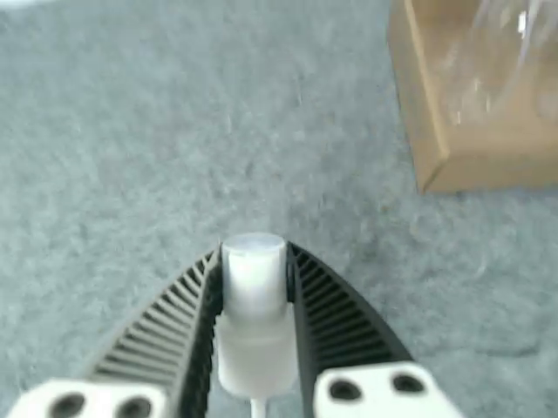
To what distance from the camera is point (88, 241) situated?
0.282m

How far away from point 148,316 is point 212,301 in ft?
0.064

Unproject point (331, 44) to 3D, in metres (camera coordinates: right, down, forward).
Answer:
(0.045, -0.139, 0.328)

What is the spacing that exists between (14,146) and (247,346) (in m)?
0.294

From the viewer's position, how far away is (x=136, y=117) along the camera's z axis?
1.033 ft

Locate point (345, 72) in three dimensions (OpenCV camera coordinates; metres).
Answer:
(0.054, -0.110, 0.311)

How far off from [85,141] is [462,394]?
0.316 meters

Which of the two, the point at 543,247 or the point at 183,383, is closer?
the point at 183,383

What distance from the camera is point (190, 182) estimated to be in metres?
0.290

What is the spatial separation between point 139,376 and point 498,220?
0.253 meters

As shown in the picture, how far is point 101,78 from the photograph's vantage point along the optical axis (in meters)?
0.332

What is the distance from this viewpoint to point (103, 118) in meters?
0.318

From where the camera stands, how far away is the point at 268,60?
0.322 meters

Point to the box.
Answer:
(453,131)

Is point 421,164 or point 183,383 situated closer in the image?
point 183,383

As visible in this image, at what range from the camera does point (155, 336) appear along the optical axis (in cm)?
9.1

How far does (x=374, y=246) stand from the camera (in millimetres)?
261

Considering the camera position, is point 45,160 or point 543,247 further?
point 45,160
